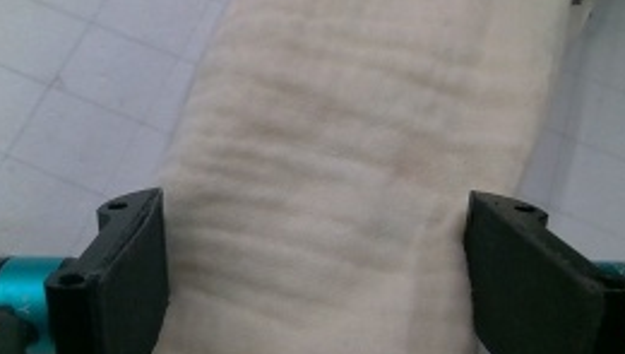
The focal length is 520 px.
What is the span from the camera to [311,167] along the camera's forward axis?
0.10 metres

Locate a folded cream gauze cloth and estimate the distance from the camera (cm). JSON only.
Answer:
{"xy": [356, 167], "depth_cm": 10.2}

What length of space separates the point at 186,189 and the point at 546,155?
9.2 cm

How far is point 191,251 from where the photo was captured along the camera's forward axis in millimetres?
92

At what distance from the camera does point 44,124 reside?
4.58 inches

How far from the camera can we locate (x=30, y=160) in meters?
0.11

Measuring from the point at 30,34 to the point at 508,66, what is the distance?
0.369 ft

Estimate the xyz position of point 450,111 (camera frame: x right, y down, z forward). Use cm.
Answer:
(2.8, -1.3, 11.0)

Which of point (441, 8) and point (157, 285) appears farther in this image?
point (441, 8)

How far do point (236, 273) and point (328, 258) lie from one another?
17mm

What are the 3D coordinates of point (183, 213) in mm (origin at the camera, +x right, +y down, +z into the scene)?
(-24, 7, 93)

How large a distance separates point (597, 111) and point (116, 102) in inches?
4.83

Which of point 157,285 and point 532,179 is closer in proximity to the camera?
point 157,285

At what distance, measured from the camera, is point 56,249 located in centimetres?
10.7

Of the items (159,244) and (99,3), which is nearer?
(159,244)

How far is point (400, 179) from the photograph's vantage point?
4.04 inches

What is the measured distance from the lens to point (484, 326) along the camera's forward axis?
8.9cm

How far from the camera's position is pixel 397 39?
0.12 metres
